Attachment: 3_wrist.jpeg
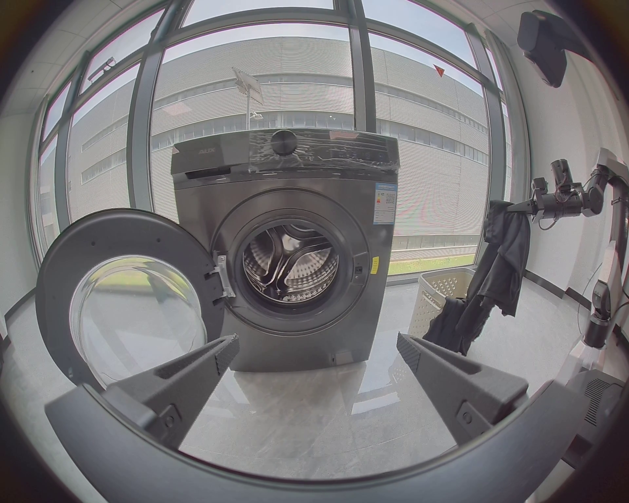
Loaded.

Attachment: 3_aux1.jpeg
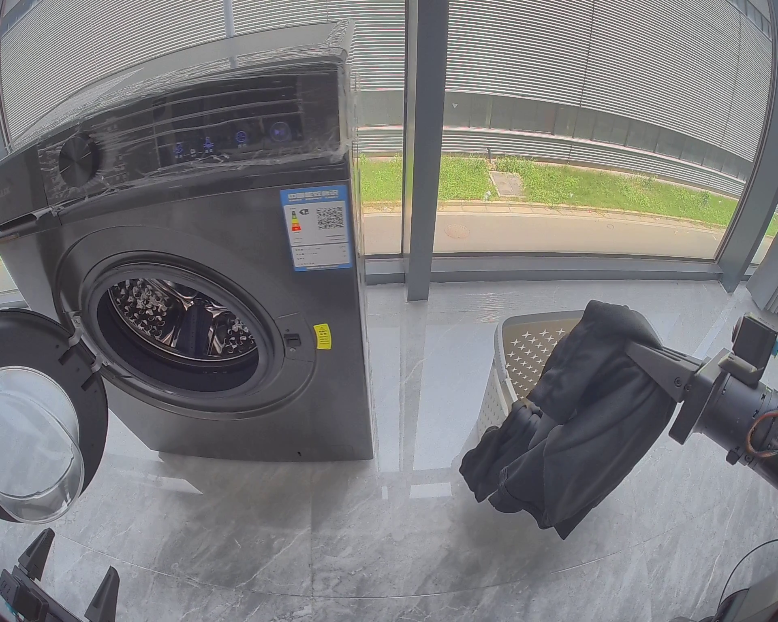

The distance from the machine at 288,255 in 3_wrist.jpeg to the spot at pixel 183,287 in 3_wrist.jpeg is 0.274m.
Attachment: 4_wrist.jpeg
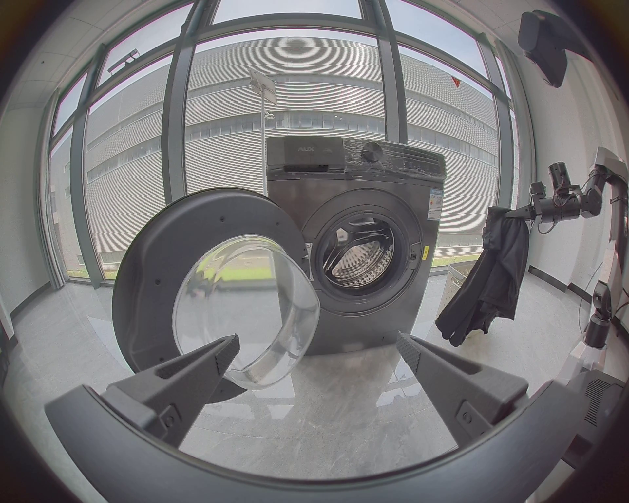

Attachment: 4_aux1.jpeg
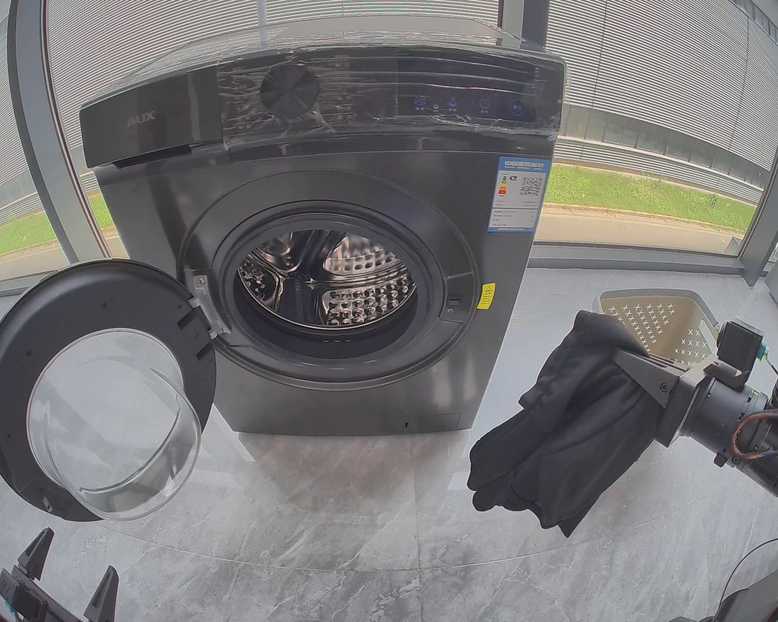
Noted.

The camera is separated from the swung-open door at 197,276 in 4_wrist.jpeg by 0.215m.
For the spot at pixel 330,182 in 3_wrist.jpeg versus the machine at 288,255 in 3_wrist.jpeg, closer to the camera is the spot at pixel 330,182 in 3_wrist.jpeg.
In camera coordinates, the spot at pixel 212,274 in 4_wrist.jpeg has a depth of 0.237m.
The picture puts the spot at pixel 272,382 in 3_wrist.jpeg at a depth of 0.558m.
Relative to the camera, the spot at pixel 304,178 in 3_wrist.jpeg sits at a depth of 0.371m.
